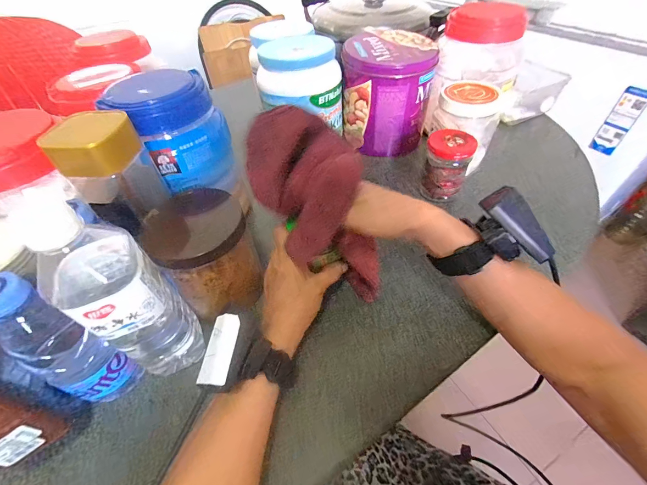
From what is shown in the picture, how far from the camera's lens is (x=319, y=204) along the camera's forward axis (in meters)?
0.28

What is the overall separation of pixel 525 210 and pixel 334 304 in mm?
216

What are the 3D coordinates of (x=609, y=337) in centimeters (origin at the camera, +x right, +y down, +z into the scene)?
(24.4, 8.1, 26.3)

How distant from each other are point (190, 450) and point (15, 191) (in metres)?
0.28

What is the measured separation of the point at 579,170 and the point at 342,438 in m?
0.54

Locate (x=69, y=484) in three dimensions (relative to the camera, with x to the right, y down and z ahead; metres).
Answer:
(-0.220, 0.210, 0.267)

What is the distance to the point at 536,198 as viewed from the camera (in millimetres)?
509

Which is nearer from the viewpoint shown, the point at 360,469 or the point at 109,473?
the point at 109,473

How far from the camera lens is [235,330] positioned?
260 millimetres

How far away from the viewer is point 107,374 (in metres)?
0.28

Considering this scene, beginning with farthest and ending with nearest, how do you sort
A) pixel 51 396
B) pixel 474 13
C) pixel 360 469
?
pixel 474 13 → pixel 360 469 → pixel 51 396

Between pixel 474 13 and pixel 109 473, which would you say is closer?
pixel 109 473

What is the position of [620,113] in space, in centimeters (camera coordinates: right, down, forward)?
(81.9, -35.5, 85.1)

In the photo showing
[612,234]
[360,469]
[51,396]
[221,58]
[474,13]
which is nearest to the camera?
[51,396]

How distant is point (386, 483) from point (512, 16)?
682 mm

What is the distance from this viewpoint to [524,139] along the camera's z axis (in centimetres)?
57.2

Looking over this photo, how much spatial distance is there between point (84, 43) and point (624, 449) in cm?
81.7

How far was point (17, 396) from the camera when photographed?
0.24 meters

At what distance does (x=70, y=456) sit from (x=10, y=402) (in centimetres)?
8.8

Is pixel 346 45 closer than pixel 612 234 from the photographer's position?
Yes

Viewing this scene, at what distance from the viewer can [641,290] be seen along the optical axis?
113.2 centimetres

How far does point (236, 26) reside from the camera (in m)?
1.07

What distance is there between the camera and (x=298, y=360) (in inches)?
12.91
